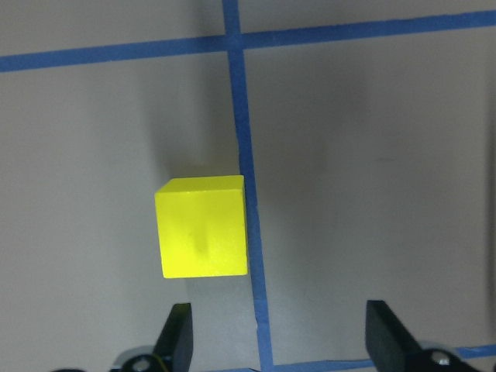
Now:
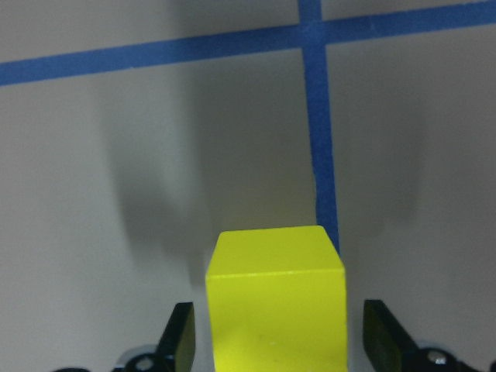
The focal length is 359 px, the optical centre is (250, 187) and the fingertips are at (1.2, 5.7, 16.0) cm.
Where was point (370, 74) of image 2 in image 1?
[273, 70]
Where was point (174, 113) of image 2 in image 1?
[140, 93]
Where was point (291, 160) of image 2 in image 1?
[221, 128]
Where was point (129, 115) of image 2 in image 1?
[108, 94]
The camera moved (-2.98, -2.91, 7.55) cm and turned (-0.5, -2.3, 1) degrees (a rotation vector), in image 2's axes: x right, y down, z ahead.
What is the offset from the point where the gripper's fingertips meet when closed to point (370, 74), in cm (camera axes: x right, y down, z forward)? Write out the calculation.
In image 1: (273, 70)
Lens distortion: small
Without the rotation = (273, 70) rotated by (0.5, 2.3, -1) degrees = (286, 66)
Disparity in x = 286 - 370 = -84 px
Pixels from centre = 286 - 250 = 36 px
Depth = (focal length × move right - pixels from centre × move ahead) / disparity = (359 × (-2.98) - 36 × 7.55) / (-84) = (-1069.82 - 271.8) / (-84) = -1341.62 / (-84) = 16.0 cm
Right of the camera = (x - centre x) × depth / focal length = (370 - 250) × 16.0 / 359 = 5.3 cm
Down from the camera = (y - centre y) × depth / focal length = (74 - 187) × 16.0 / 359 = -5.0 cm
From the fingertips = (right, down, depth) - fingertips = (5.3, -5.0, 16.0) - (1.2, 5.7, 16.0) = (4.1, -10.7, 0.0) cm
Between the fingers? no
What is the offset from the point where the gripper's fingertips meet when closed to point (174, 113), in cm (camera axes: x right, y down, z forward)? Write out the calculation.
In image 1: (140, 93)
Lens distortion: small
Without the rotation = (140, 93) rotated by (0.5, 2.3, -1) degrees = (154, 93)
Disparity in x = 154 - 174 = -20 px
Pixels from centre = 154 - 250 = -96 px
Depth = (focal length × move right - pixels from centre × move ahead) / disparity = (359 × (-2.98) - (-96) × 7.55) / (-20) = (-1069.82 - (-724.8)) / (-20) = -345.02 / (-20) = 17.3 cm
Right of the camera = (x - centre x) × depth / focal length = (174 - 250) × 17.3 / 359 = -3.7 cm
Down from the camera = (y - centre y) × depth / focal length = (113 - 187) × 17.3 / 359 = -3.6 cm
From the fingertips = (right, down, depth) - fingertips = (-3.7, -3.6, 17.3) - (1.2, 5.7, 16.0) = (-4.9, -9.3, 1.3) cm
Between the fingers? no
